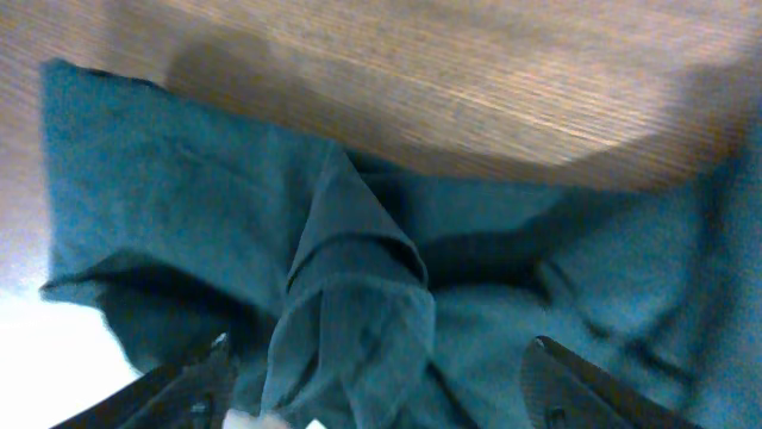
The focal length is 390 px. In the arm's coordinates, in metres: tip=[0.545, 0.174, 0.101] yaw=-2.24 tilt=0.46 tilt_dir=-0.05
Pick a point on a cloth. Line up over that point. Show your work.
Cloth: at (382, 275)
Spot straight below the gripper: (415, 300)
Gap right in the picture ≈ -0.007 m
Gap up in the picture ≈ 0.014 m
Picture right, in the arm's axes = (cos(yaw), sin(yaw)) = (cos(-2.24), sin(-2.24)) = (-0.620, -0.784)
Picture up, in the arm's axes = (-sin(yaw), cos(yaw)) = (0.784, -0.620)
Move = gap right · picture right + gap up · picture up = -0.007 · (-0.620, -0.784) + 0.014 · (0.784, -0.620) = (0.015, -0.003) m
Goal = tip + move = (0.545, 0.174) + (0.015, -0.003) = (0.560, 0.171) m
Distance to move = √(0.015² + (-0.003)²) = 0.015 m
Lined up already (within 0.02 m)? 0.015 < 0.02, so yes
